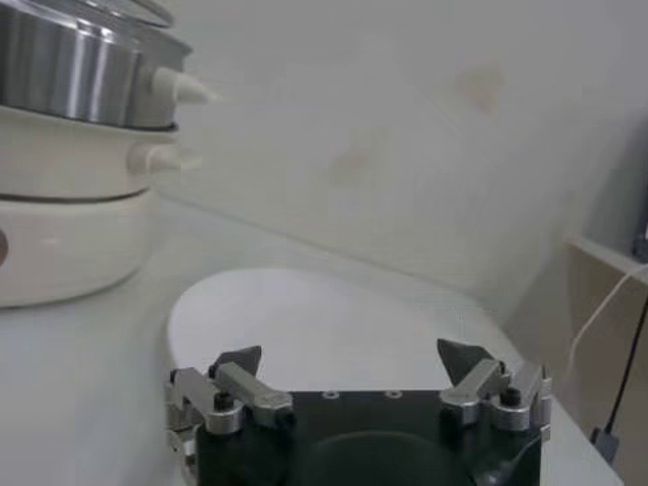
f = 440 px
Q1. How far away does the bare white plate at 316,317 sit from the point where this was shot?
A1. roughly 45.9 cm

Q2. How much greater is the camera distance to point 366,168 than to point 70,174?
A2. roughly 39.2 cm

